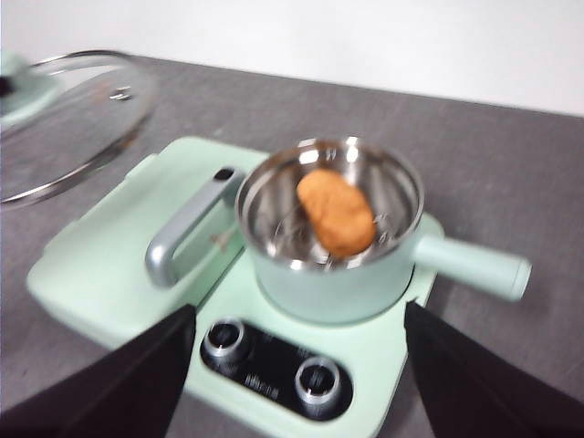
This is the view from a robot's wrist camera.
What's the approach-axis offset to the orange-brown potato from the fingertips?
Approximately 8.4 in.
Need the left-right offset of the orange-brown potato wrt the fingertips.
Right 1.2 in.
